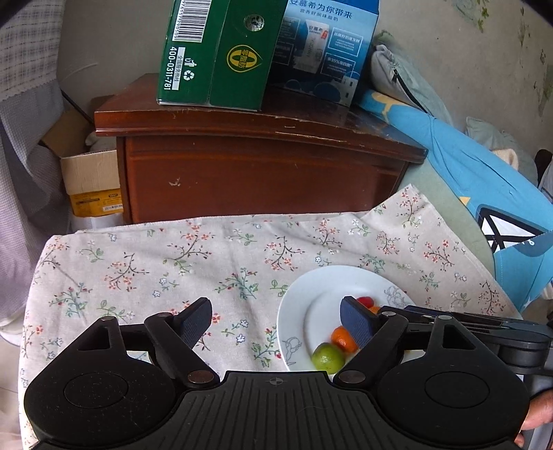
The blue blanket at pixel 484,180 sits 287 mm from the camera.
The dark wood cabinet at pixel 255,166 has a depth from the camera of 322 mm.
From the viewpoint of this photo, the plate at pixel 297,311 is 274 mm away.
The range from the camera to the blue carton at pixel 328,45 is 410 mm.
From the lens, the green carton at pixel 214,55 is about 205 mm away.
